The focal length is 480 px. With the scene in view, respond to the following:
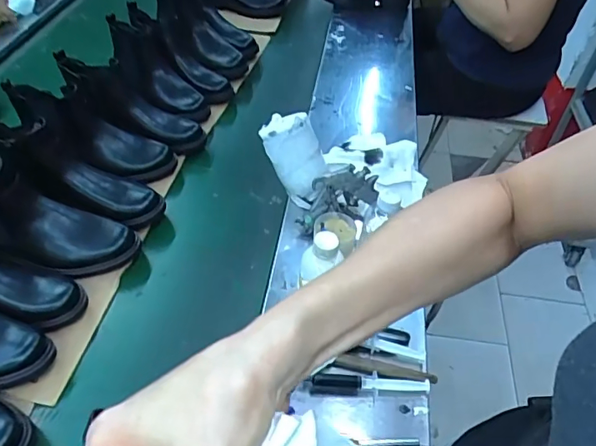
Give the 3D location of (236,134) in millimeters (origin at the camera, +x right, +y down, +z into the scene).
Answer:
(-132, -191, 1047)

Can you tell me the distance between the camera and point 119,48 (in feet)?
3.378

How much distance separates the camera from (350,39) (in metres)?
1.348

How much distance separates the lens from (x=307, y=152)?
2.548 feet

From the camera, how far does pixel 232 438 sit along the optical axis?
0.201m

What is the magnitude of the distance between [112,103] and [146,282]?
1.144ft

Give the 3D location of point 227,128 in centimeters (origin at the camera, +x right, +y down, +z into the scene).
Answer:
(-15.3, -20.5, 105.4)

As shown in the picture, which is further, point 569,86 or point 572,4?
point 569,86

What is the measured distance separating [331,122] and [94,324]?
1.984 feet

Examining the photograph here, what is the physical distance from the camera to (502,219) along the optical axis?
0.308 m

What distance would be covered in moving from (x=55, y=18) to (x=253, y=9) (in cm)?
54.7

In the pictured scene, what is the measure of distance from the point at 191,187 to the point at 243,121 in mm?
245

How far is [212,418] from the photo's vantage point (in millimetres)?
200

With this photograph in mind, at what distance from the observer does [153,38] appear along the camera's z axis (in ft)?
3.358

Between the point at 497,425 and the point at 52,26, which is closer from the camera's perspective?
the point at 497,425

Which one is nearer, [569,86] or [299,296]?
[299,296]

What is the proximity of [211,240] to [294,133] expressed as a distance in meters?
0.240

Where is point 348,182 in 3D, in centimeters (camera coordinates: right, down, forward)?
(8.1, -6.5, 77.2)

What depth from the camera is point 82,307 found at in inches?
27.45

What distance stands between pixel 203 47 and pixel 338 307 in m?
1.054

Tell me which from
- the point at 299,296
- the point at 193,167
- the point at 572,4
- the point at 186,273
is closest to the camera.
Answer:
the point at 299,296

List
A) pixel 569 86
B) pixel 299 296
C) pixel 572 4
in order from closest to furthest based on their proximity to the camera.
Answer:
pixel 299 296 → pixel 572 4 → pixel 569 86

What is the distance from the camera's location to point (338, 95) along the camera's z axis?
3.569 ft
